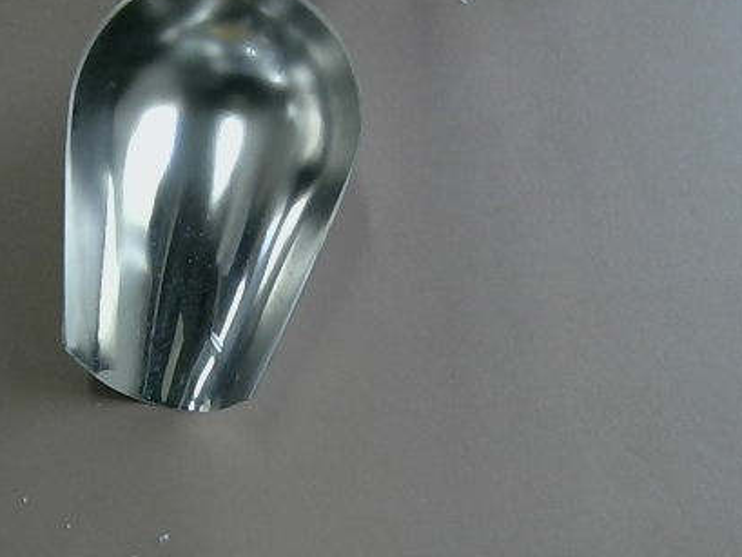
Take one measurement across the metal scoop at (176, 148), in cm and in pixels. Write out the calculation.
Real span ≈ 9.6 cm
Edges: (66, 146), (356, 153)
Span in the image = sqrt((356 - 66)^2 + (153 - 146)^2) = 290 px
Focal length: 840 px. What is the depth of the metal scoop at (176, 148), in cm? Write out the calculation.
Depth = focal length * real span / span in the image = 840 * 9.6 / 290 = 27.8 cm
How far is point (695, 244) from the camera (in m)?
0.303
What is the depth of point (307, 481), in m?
0.302
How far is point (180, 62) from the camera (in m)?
0.283
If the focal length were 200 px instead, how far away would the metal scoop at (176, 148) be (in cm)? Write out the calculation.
Depth = focal length * real span / span in the image = 200 * 9.6 / 290 = 6.6 cm
